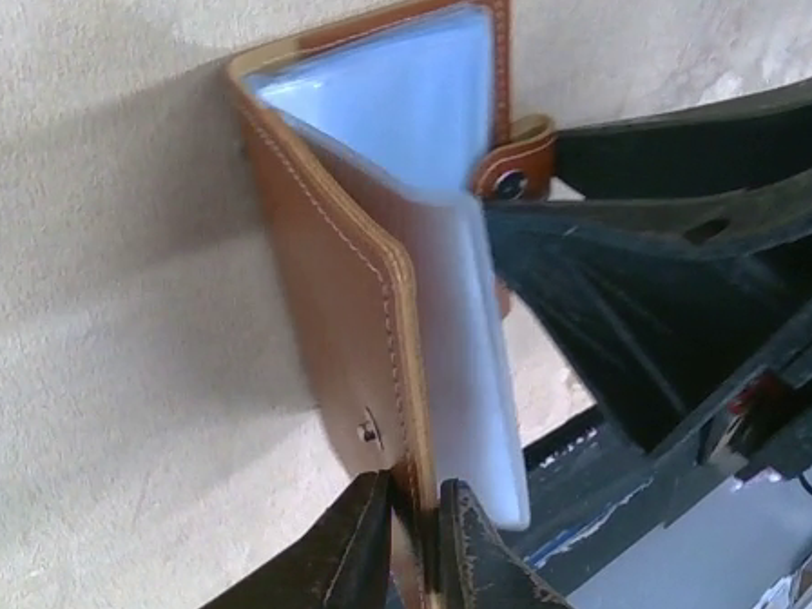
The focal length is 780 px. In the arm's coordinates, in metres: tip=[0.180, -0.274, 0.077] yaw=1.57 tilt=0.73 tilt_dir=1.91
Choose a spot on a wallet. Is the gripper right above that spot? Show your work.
Wallet: pixel (383, 136)
Where the gripper would land: (234, 330)
Error right in the picture ≈ 0.041 m
Error up in the picture ≈ 0.042 m
Picture right, in the arm's axes = (cos(yaw), sin(yaw)) = (cos(1.57), sin(1.57)) = (0.001, 1.000)
Picture up, in the arm's axes = (-sin(yaw), cos(yaw)) = (-1.000, 0.001)
Move = error right · picture right + error up · picture up = 0.041 · (0.001, 1.000) + 0.042 · (-1.000, 0.001) = (-0.042, 0.041) m
New position = tip + move = (0.180, -0.274) + (-0.042, 0.041) = (0.138, -0.233) m
Length of the move = √((-0.042)² + 0.041²) = 0.059 m
Lined up (within 0.02 m)? 0.059 ≥ 0.02, so no
